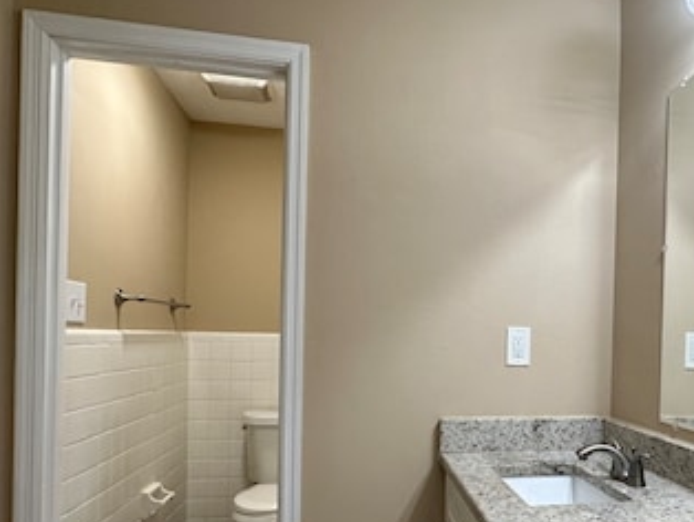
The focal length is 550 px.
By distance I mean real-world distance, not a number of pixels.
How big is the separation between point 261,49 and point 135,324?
4.73ft

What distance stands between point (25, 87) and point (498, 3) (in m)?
1.38

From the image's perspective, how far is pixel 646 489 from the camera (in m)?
1.20

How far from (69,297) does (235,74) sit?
0.90m

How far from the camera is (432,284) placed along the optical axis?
174cm

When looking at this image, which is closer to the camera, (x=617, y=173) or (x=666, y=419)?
(x=666, y=419)

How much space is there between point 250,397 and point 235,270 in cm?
76

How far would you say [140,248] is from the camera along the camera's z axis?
9.28ft

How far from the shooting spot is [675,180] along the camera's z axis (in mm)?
1448

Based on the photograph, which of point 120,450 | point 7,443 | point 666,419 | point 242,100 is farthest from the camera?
point 242,100

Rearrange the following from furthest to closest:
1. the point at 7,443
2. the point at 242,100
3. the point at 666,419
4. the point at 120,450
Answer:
the point at 242,100 > the point at 120,450 > the point at 7,443 > the point at 666,419

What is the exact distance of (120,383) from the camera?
8.08 feet

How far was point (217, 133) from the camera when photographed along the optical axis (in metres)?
3.71

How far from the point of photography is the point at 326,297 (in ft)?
5.73

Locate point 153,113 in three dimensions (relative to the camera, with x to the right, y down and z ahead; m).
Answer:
(-0.84, -0.66, 3.08)

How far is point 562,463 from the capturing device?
1.48 metres

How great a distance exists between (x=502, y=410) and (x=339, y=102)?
42.6 inches

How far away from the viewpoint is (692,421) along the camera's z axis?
1258 mm

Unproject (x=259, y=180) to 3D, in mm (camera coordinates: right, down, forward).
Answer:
(-453, -448, 3681)

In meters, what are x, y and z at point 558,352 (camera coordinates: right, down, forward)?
(0.71, 0.31, 1.72)

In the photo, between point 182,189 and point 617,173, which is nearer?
point 617,173

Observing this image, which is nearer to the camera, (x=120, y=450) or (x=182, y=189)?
(x=120, y=450)

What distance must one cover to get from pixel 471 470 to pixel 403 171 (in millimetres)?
930
